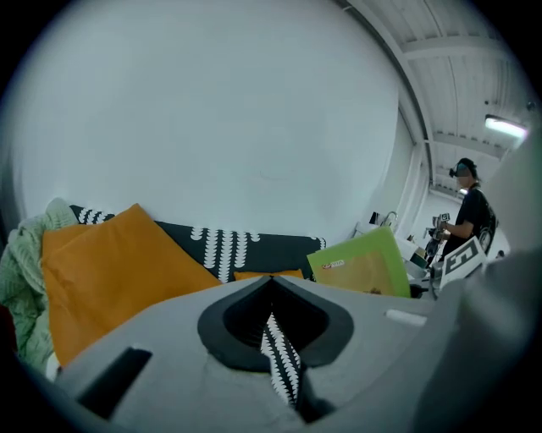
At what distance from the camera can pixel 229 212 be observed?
0.55m

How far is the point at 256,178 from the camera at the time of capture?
54.1 cm

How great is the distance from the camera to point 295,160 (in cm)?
57.5

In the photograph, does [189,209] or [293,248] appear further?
[293,248]

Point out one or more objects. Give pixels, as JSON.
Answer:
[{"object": "person", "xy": [470, 212]}]

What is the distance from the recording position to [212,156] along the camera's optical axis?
1.444ft

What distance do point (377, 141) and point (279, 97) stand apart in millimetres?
866

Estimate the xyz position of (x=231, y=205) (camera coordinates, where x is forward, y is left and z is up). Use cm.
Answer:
(54.1, 18.1, 4.6)

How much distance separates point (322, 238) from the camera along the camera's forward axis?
0.83 m

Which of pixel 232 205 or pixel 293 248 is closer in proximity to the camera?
pixel 232 205

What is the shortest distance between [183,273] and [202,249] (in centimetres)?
13.2

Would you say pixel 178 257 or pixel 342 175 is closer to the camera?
pixel 178 257

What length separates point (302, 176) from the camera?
2.042 feet

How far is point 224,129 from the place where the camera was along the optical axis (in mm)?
418

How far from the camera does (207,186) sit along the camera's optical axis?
0.47 m

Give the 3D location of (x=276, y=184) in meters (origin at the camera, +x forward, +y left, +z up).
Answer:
(0.587, -0.016, 0.149)

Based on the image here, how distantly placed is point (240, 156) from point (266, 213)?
28.7cm

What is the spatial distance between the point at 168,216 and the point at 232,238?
29.1 centimetres
